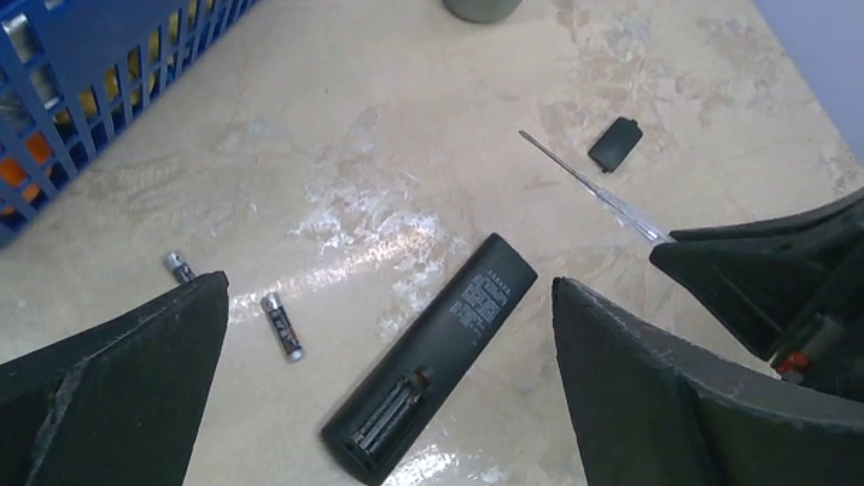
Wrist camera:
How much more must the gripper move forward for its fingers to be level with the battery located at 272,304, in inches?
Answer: around 3.8 in
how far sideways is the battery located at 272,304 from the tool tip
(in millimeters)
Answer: left: 81 mm
